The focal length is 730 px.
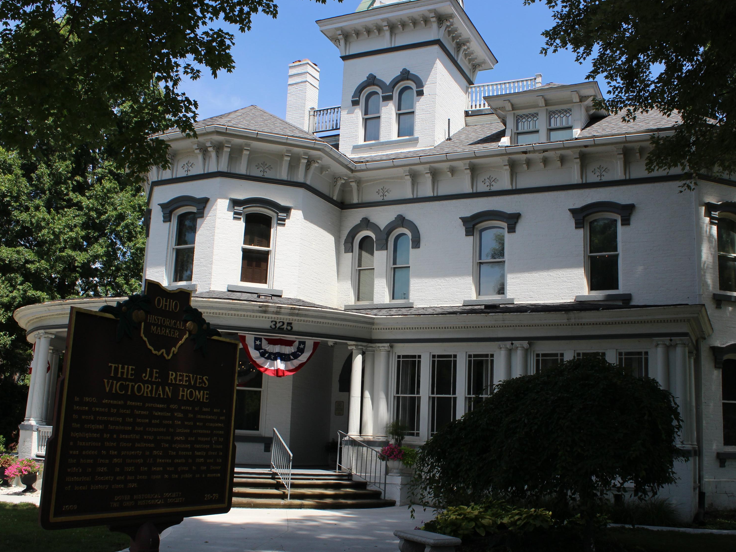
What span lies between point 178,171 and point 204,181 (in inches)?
38.8

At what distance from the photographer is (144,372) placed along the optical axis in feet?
17.8

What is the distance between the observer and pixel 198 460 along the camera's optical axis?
19.0ft

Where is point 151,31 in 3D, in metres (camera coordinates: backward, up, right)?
(-9.85, 3.26, -2.89)

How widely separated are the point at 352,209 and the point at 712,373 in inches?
403

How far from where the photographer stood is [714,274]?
1728 cm

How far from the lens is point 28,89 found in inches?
369

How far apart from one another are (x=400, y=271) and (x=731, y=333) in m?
8.47

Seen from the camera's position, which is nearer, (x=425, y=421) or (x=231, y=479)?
(x=231, y=479)

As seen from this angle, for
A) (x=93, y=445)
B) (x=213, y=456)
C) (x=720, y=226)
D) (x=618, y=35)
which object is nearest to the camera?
(x=93, y=445)

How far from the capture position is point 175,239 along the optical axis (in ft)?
62.9

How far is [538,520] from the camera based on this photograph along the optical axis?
9392 mm

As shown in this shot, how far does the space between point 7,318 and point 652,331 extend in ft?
79.6

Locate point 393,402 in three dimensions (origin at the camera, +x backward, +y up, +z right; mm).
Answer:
(-18215, -3157, 640)

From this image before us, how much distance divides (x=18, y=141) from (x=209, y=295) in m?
8.04

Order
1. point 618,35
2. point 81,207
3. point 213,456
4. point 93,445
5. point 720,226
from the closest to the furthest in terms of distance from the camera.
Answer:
1. point 93,445
2. point 213,456
3. point 618,35
4. point 720,226
5. point 81,207

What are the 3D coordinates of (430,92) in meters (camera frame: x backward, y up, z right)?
(-21.95, 5.54, 1.89)

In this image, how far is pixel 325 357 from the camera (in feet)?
65.3

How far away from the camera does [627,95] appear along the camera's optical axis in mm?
12050

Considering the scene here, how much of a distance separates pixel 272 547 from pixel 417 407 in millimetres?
8137

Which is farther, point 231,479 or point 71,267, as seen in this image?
point 71,267

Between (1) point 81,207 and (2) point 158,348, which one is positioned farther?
(1) point 81,207

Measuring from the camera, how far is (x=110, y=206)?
2945cm
